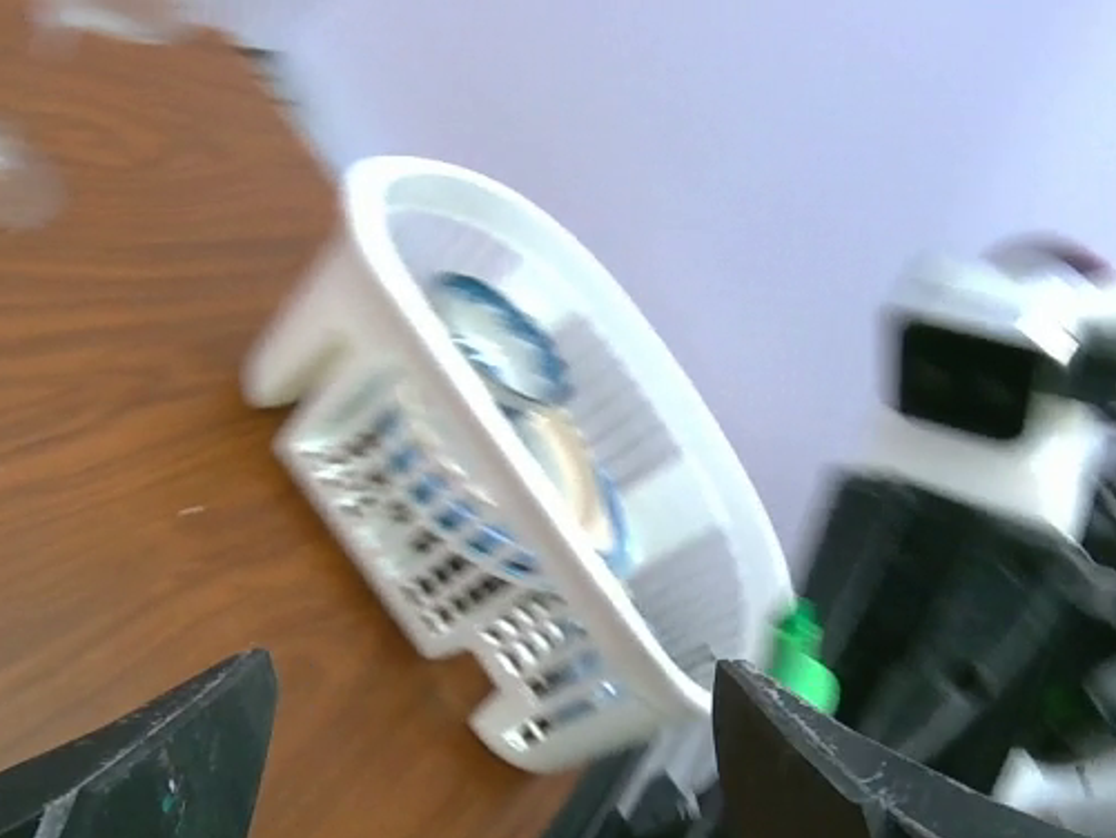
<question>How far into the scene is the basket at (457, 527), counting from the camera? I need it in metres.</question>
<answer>Somewhere near 0.504 metres.</answer>
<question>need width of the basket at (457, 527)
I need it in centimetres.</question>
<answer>Approximately 33.9 centimetres.</answer>
